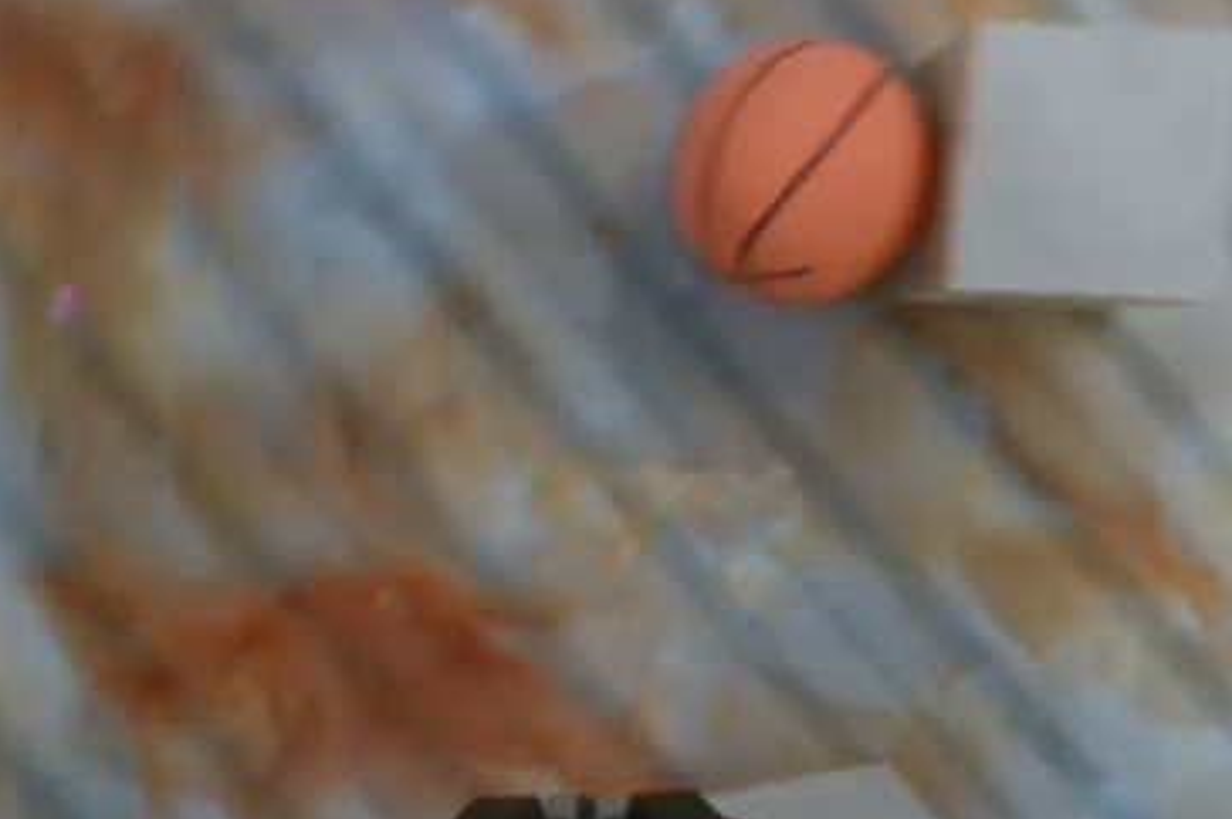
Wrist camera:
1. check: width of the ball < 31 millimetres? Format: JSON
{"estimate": false}
